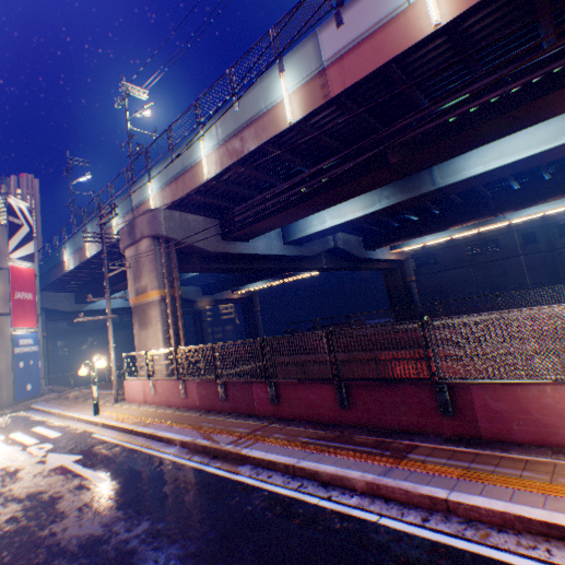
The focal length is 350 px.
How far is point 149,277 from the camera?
1770cm

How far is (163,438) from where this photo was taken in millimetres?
10043

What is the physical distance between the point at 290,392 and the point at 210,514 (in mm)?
4092

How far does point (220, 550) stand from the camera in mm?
4882

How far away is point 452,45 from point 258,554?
1212 centimetres

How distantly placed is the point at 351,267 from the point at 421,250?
21.6 meters

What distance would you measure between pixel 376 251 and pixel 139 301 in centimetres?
2355

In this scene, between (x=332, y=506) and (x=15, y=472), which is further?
(x=15, y=472)

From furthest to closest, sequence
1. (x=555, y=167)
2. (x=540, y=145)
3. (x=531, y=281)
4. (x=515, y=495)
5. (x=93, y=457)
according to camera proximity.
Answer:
(x=531, y=281) > (x=555, y=167) > (x=540, y=145) > (x=93, y=457) > (x=515, y=495)

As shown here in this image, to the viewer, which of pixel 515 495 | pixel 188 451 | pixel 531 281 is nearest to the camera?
pixel 515 495

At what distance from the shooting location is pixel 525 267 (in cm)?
4256

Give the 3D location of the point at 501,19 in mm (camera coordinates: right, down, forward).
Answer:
(5811, -7061, 9232)

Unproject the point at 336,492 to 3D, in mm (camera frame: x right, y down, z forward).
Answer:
(852, 3398, 5947)

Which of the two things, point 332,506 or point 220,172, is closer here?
point 332,506

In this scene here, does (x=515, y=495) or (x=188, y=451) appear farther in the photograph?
(x=188, y=451)

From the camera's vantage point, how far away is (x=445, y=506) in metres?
5.01

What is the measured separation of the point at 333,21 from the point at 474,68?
4.54 meters

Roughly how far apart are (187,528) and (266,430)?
3749 mm

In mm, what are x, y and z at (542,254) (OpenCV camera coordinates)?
(30741, -3556, 42827)

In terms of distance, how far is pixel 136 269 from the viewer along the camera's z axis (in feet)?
61.2

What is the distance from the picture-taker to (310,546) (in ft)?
15.4

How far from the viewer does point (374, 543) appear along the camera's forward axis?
4.60m

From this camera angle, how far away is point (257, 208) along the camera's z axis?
17725 mm
